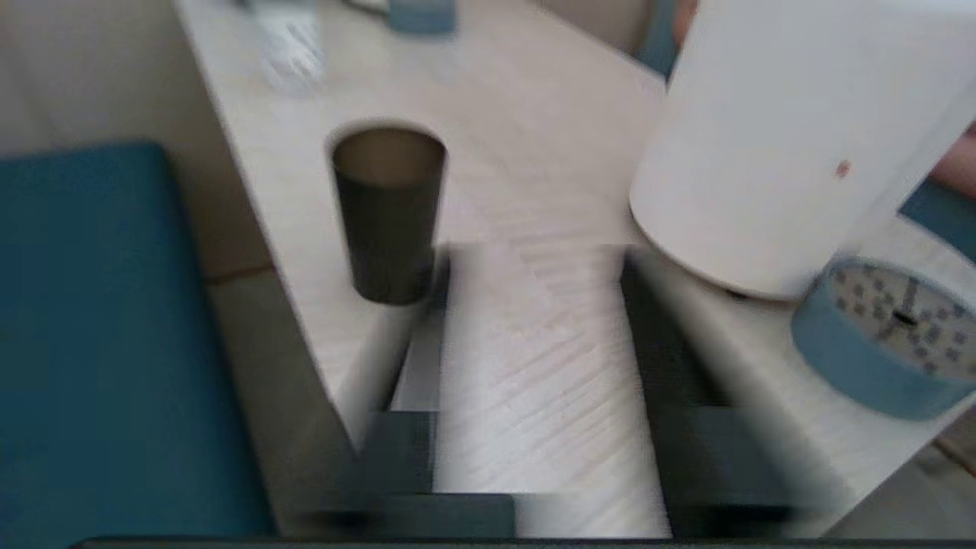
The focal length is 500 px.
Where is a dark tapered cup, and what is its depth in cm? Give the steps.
Location: (387, 157)
Edge pixels: (370, 300), (392, 125)
Apparent size = √((392 − 370)² + (300 − 125)²) = 176 px
True size ≈ 12.5 cm
Distance = focal length × true size ÷ apparent size = 500 × 12.5 ÷ 176 = 35.5 cm
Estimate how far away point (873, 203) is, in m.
0.344
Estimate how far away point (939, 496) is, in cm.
108.9
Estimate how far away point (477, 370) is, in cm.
34.0
